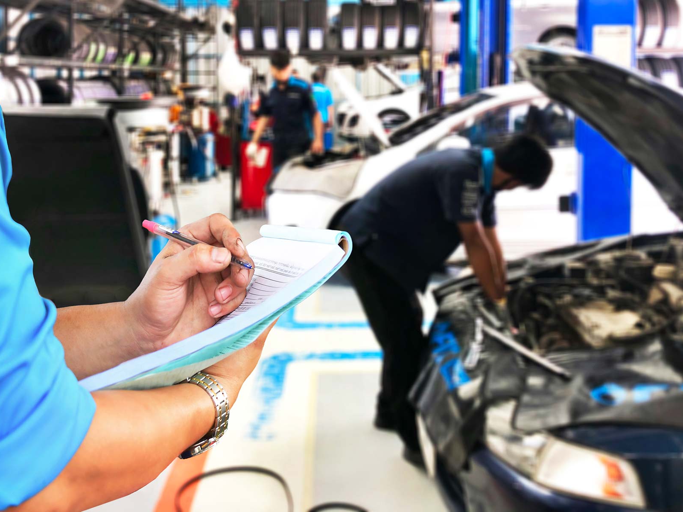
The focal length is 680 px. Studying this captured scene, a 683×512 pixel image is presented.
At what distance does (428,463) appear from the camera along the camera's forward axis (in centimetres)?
223

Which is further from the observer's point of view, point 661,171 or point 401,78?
point 401,78

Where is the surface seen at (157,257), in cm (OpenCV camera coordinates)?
(-27, 0, 96)

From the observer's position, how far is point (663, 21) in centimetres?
559

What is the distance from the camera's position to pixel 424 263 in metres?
3.08

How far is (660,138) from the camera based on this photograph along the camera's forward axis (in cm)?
193

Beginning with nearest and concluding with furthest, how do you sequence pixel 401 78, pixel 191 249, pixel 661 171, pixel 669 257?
pixel 191 249
pixel 661 171
pixel 669 257
pixel 401 78

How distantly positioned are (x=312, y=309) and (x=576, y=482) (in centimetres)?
373

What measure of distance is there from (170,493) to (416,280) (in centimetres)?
139

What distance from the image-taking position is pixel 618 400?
1.87m

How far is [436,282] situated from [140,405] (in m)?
5.24

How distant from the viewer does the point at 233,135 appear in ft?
26.9

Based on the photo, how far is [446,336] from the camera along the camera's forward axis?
2.51 metres

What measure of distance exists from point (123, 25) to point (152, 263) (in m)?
9.40

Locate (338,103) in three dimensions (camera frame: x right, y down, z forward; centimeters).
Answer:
(-5, -269, 1197)

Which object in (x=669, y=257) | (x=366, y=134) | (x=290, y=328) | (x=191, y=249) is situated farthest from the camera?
(x=366, y=134)

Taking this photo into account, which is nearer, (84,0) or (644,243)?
(644,243)

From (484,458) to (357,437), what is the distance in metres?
1.46

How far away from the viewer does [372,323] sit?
3.17 m

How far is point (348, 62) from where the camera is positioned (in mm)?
8303

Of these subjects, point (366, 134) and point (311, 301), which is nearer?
point (311, 301)

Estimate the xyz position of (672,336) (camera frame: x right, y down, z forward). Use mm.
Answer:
(1048, 256, 2197)

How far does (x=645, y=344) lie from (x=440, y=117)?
10.3 ft
